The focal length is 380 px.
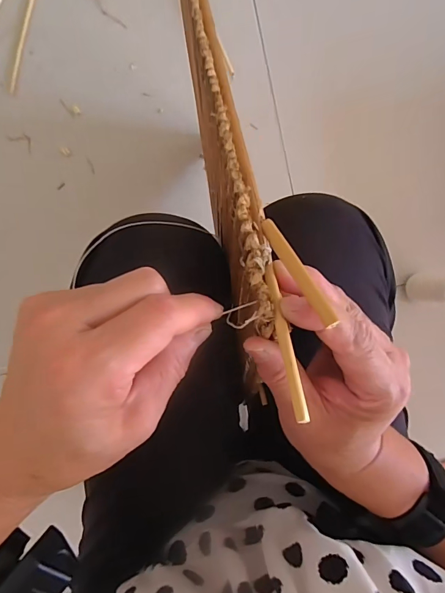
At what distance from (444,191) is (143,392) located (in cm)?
101.0

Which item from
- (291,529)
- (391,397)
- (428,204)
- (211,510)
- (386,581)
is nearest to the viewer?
(391,397)

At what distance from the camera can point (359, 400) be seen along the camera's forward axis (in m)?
0.198

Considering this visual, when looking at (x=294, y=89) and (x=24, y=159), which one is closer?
(x=24, y=159)

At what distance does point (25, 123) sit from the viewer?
64.8 cm

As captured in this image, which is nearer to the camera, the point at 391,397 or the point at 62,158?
the point at 391,397

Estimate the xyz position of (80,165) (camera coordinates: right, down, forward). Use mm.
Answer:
(-242, -224, 658)

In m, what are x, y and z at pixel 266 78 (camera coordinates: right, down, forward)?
(0.077, -0.383, 0.676)

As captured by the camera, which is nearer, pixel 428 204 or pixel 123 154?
pixel 123 154

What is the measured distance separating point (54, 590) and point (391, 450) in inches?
8.47

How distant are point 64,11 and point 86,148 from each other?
232 millimetres

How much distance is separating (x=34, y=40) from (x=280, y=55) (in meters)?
0.444

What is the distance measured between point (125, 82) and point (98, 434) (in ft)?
2.170

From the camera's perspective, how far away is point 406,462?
0.254 meters

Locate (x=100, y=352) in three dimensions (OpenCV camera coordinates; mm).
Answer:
(-46, 21, 145)

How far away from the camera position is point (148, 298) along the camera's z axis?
0.538ft

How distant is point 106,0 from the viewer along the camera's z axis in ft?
2.139

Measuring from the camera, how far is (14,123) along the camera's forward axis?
645 mm

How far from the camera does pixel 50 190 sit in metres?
0.660

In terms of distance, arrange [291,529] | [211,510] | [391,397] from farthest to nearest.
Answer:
[211,510] > [291,529] > [391,397]

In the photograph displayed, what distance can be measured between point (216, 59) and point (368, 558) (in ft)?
1.043

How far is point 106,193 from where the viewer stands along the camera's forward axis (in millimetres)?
664

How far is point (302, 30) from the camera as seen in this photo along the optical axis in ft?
2.446
